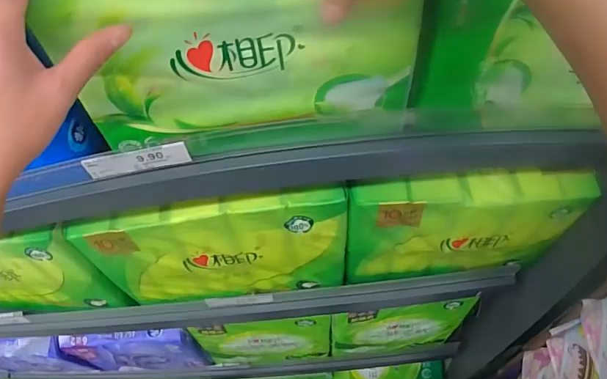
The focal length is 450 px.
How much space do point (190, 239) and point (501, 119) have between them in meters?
0.362

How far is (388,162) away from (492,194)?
12.9 centimetres

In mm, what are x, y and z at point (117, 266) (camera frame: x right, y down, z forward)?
(-239, 96, 542)

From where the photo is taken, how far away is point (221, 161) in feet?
1.351

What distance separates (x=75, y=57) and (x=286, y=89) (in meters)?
0.165

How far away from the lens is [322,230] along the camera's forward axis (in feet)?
1.698

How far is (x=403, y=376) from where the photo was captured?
1.146m

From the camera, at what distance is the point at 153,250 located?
20.37 inches

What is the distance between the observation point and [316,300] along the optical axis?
706 millimetres

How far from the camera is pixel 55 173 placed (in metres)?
0.385

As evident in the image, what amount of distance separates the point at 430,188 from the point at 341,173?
102 mm

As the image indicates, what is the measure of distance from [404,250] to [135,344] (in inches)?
21.23

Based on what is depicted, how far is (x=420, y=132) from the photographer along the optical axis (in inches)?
16.31

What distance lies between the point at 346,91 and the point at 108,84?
181 millimetres

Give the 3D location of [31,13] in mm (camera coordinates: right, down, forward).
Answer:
(-168, -125, 242)

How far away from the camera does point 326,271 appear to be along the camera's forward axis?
0.619 metres

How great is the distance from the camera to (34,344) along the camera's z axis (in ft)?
2.533

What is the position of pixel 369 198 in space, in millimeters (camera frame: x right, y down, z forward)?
(70, 8, 477)
